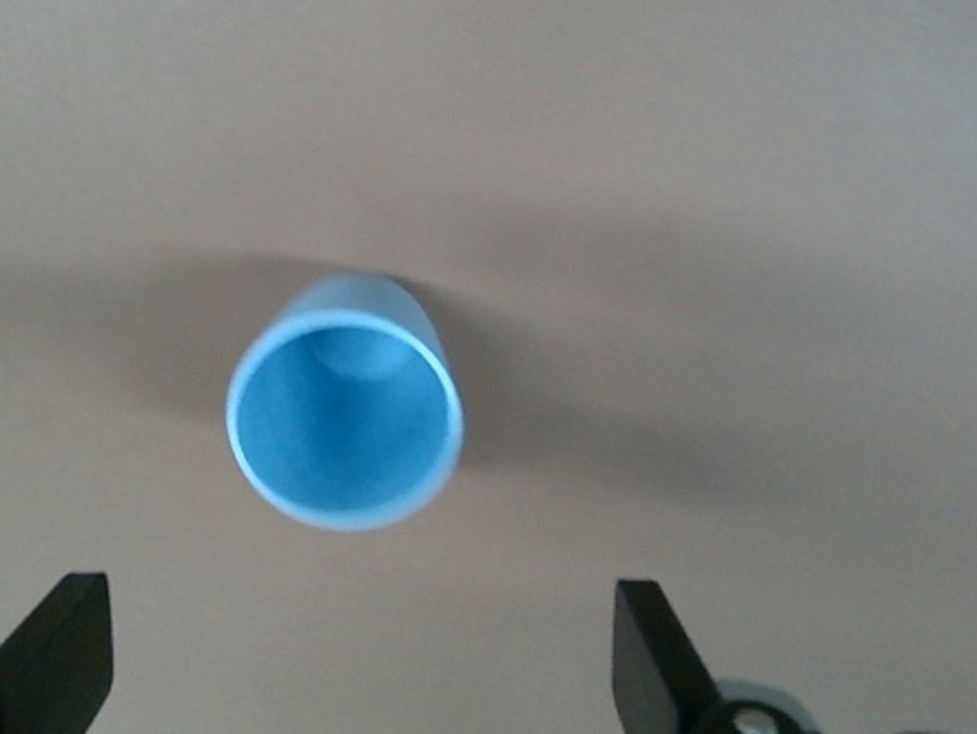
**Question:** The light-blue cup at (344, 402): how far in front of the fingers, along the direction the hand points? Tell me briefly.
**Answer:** Roughly 22 centimeters.

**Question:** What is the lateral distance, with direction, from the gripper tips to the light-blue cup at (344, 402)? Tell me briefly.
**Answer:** 2 centimeters to the left, approximately.

